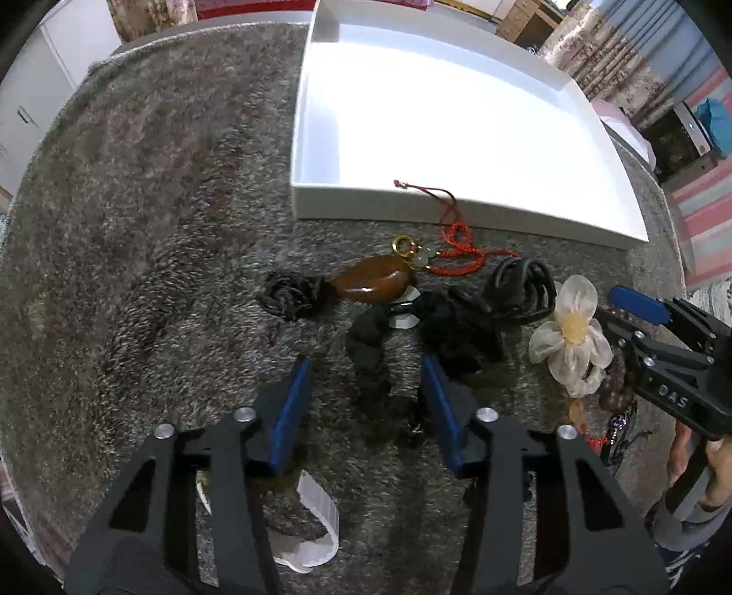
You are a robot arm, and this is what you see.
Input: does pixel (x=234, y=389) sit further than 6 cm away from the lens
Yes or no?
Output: Yes
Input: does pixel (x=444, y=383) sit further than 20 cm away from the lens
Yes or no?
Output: No
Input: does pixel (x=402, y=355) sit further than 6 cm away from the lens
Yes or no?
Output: Yes
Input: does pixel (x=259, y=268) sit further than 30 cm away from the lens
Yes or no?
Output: No
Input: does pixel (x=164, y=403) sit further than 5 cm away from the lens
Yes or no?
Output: Yes
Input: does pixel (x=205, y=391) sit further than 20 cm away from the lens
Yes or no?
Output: No
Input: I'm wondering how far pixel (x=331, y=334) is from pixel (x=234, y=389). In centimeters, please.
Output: 5.3
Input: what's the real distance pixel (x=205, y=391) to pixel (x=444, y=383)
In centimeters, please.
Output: 10.5
